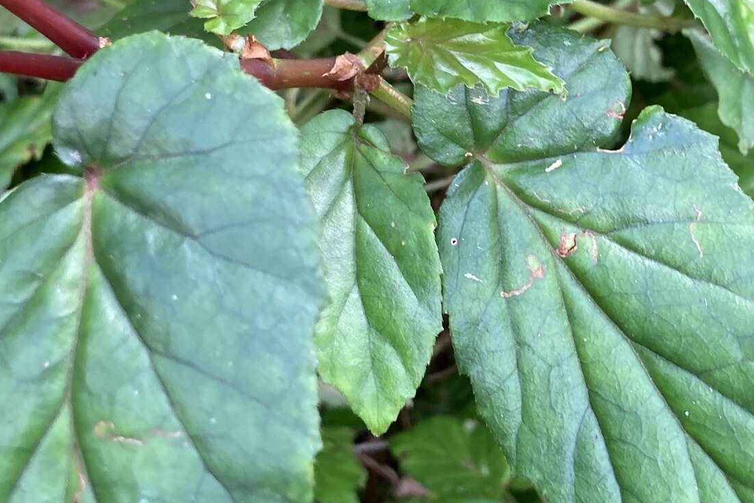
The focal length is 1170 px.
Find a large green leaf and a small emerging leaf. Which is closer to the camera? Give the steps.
Large green leaf: at (99, 446), depth: about 16.4 cm
Small emerging leaf: at (466, 57), depth: about 18.5 cm
Depths: 16.4 < 18.5
Closer to the camera: large green leaf
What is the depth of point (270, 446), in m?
0.157
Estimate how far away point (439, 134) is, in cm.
20.5
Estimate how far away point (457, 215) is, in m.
0.203
